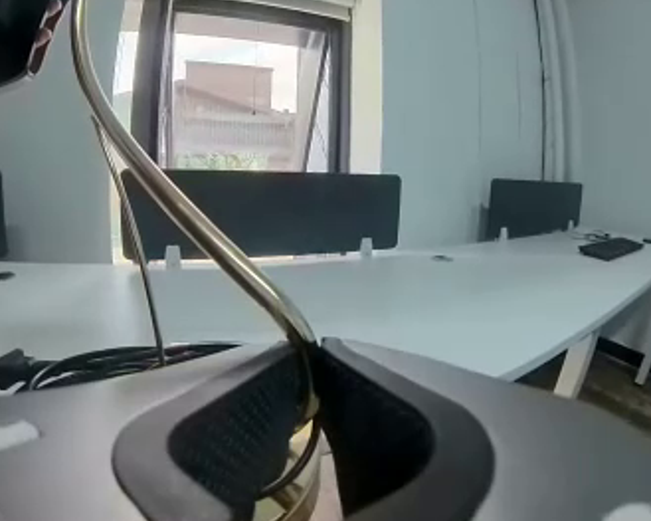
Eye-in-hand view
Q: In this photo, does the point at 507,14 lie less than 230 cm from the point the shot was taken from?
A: yep
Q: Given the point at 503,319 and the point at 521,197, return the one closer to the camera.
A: point at 503,319
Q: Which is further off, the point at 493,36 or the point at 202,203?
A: point at 493,36
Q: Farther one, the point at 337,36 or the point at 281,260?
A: point at 337,36
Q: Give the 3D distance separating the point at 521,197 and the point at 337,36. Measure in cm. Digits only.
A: 101.6
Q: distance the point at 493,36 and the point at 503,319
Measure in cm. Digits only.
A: 125.8
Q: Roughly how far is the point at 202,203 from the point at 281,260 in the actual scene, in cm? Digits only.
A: 26.9
